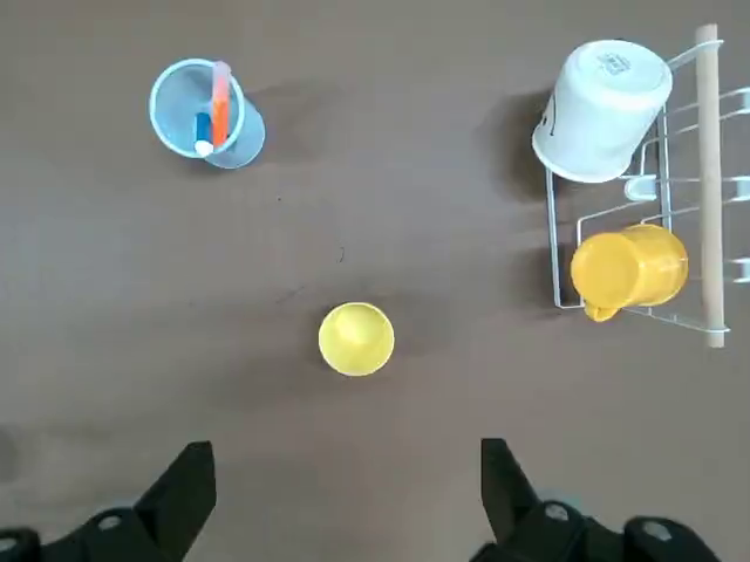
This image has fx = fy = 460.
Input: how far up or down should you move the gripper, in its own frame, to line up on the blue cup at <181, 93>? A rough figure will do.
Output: You need 21 centimetres up.
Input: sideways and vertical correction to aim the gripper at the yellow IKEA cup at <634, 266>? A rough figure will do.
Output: Shift it 22 centimetres to the right and 4 centimetres up.
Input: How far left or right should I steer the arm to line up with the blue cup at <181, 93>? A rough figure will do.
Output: Around 19 centimetres to the left.
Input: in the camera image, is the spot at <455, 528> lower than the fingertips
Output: Yes.
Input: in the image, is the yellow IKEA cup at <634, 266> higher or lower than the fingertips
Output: The yellow IKEA cup at <634, 266> is higher in the image.
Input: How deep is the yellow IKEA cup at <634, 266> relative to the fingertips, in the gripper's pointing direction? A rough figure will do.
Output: Something like 22 centimetres.
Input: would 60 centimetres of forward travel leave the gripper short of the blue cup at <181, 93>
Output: no
